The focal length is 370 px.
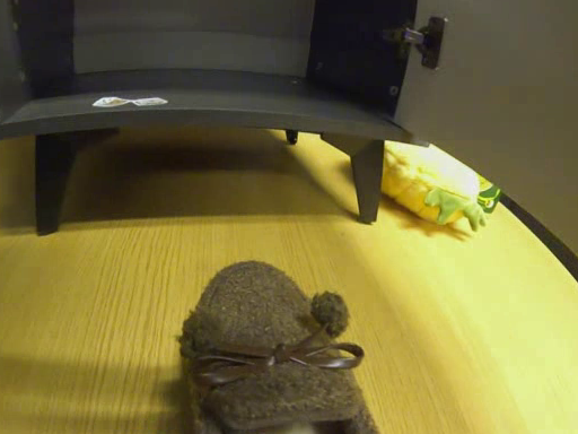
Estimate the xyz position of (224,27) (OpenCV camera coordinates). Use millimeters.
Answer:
(-73, -320, 467)

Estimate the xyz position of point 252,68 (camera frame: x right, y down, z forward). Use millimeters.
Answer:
(-42, -259, 516)

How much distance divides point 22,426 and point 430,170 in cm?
44.7

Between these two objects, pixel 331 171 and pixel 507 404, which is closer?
pixel 507 404

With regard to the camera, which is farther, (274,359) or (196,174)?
(196,174)

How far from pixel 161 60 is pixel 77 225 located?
1.050 ft

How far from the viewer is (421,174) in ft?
1.30

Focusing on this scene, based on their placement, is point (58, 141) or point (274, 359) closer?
point (274, 359)

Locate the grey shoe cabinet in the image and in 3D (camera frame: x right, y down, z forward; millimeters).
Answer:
[202,15], at (-98, -338, 446)

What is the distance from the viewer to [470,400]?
8.35 inches

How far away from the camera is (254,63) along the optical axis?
51.4 cm

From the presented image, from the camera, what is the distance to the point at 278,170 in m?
0.47

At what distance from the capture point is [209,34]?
18.41 inches

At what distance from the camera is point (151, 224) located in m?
0.32

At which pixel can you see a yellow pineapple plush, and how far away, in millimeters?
(439,187), 392 millimeters

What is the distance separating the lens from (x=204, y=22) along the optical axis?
453mm

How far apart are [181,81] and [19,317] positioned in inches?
12.04

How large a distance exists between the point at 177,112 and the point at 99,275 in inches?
5.87

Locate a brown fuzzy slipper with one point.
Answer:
[270, 343]

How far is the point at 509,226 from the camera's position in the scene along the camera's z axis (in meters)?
0.50

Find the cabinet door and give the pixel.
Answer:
(563,116)
